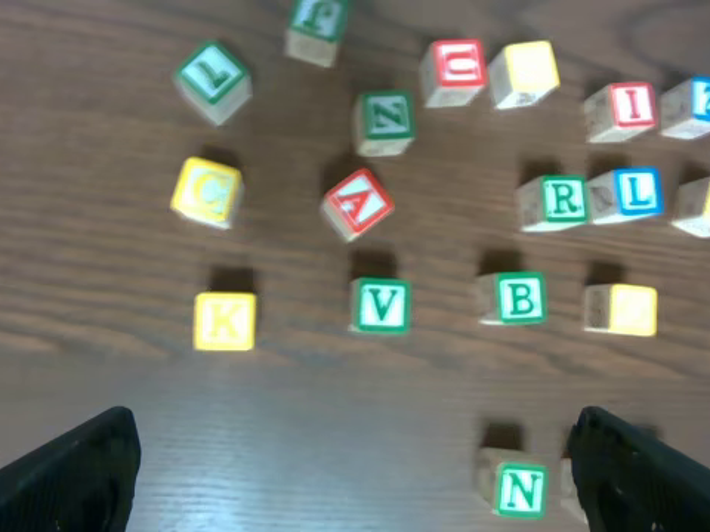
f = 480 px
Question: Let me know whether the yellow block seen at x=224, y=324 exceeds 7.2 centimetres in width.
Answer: No.

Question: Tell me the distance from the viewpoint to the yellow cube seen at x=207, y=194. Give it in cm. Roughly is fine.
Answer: 26 centimetres.

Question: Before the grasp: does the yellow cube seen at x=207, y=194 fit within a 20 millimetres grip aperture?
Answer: No.

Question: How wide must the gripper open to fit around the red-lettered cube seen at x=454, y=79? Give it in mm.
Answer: 41 millimetres.

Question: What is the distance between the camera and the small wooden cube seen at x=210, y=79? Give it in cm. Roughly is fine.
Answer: 27 centimetres.

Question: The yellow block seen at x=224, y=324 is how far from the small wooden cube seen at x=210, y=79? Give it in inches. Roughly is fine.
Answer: 5 inches.

